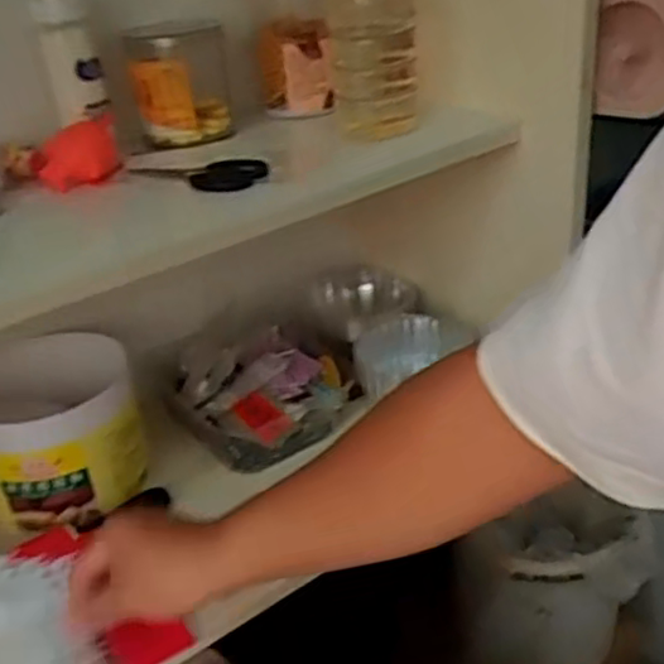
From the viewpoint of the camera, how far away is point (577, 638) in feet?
3.564

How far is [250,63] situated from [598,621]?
2.779ft

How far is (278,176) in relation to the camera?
59.3 centimetres

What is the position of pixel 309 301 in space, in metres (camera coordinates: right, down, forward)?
(-0.026, -0.036, 0.922)

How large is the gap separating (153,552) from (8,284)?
210mm

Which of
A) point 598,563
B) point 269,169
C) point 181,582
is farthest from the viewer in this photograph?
point 598,563

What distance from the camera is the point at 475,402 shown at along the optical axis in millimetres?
405

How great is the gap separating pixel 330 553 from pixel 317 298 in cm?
50.4

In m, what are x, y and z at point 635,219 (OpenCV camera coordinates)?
(0.107, -0.040, 0.283)

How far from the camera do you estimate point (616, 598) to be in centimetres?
105.5

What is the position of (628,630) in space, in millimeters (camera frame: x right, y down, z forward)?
(433, 437, 1171)

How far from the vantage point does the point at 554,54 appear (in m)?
0.725

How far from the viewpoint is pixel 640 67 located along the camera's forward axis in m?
0.620

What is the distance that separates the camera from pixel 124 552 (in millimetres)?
471

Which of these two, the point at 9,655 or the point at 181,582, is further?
the point at 9,655

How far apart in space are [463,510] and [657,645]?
949 millimetres

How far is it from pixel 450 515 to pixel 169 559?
164mm

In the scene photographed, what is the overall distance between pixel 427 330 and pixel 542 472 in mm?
408

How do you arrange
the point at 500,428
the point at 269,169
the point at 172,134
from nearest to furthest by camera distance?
1. the point at 500,428
2. the point at 269,169
3. the point at 172,134

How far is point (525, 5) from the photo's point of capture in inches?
26.47

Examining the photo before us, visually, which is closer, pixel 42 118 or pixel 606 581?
pixel 42 118

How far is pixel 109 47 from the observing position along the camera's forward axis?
23.97 inches

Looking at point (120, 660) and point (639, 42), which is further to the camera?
point (639, 42)
